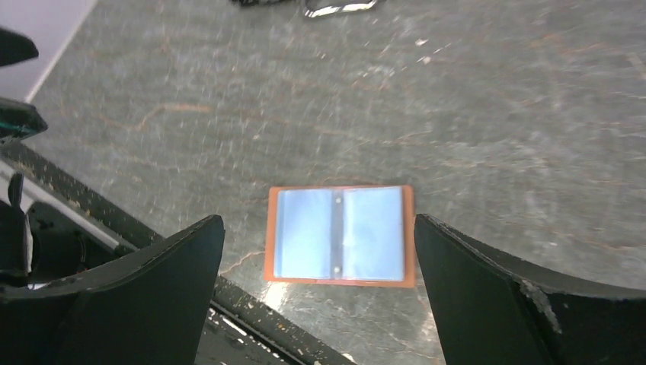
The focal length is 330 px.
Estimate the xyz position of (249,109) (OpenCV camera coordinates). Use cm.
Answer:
(-9.1, -9.3, 41.4)

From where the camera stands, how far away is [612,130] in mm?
323

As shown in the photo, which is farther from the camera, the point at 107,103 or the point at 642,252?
the point at 107,103

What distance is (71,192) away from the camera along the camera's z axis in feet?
1.46

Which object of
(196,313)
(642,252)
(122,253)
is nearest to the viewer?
(196,313)

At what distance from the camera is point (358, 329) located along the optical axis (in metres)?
0.33

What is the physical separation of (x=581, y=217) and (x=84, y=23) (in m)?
0.72

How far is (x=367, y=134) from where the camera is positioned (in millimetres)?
375

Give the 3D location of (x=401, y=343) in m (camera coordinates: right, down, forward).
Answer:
(0.077, 0.155, 0.318)

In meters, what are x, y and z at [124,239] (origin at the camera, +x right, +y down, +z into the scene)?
(-0.249, 0.070, 0.414)

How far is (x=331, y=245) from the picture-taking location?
341mm

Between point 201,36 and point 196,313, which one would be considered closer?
point 196,313

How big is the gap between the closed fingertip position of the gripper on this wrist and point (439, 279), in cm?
5.6

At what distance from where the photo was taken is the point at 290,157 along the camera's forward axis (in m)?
0.39

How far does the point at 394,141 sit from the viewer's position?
366mm

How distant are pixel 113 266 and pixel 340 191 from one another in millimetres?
280

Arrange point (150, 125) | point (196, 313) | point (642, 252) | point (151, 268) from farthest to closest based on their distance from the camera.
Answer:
point (150, 125), point (642, 252), point (196, 313), point (151, 268)

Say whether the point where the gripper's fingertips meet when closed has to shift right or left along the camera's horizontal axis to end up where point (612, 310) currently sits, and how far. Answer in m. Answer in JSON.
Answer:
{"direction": "right", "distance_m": 0.045}

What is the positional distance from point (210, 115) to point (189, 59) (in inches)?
3.81

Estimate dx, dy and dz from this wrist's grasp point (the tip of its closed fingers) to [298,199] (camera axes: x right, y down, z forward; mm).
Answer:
(-24, 0, 212)

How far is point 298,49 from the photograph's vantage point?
0.42 metres

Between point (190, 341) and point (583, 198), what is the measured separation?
1.188 ft

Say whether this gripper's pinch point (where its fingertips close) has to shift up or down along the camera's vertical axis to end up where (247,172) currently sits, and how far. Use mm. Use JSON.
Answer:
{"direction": "up", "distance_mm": 30}

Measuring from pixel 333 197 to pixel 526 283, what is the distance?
286mm

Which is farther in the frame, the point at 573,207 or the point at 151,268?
the point at 573,207

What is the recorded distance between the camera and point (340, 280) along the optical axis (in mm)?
340

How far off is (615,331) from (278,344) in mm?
342
